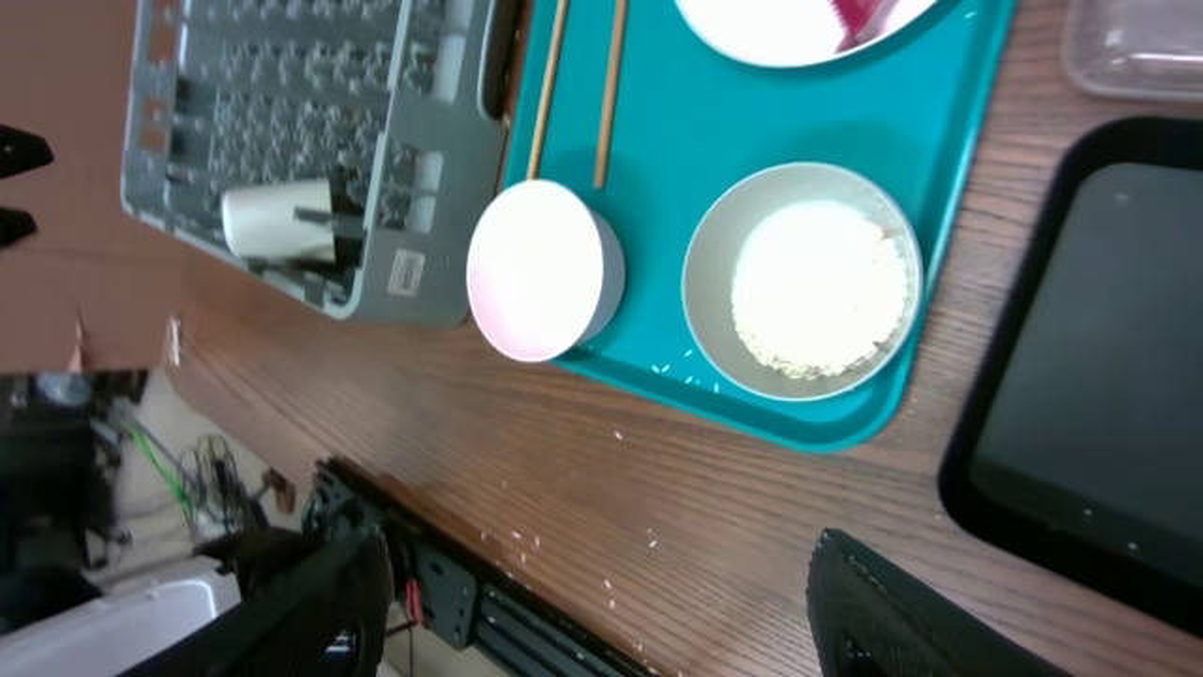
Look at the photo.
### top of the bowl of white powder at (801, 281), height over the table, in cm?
3.2

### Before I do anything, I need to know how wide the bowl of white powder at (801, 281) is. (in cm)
12.2

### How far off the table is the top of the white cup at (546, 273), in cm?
4.7

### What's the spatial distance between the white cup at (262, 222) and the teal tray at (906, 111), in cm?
47.9

